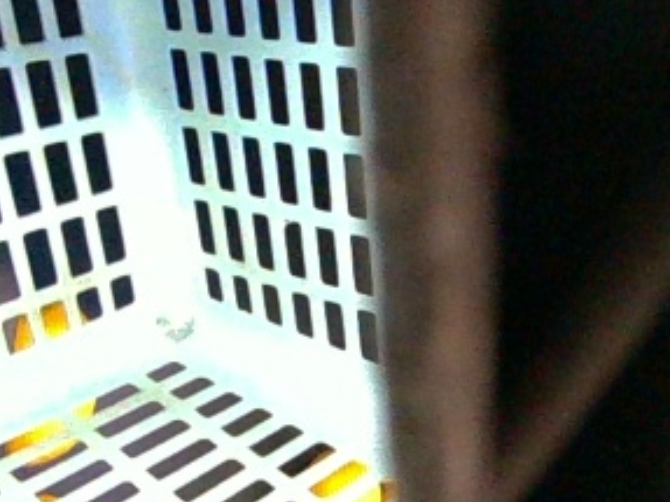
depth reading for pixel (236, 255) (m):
0.33
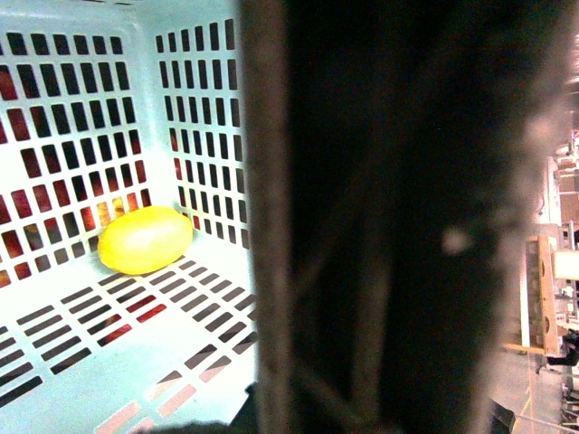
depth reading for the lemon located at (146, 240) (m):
0.31
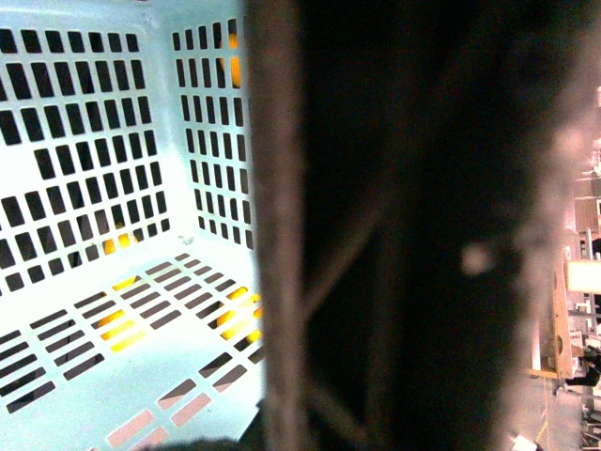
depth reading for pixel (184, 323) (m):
0.27
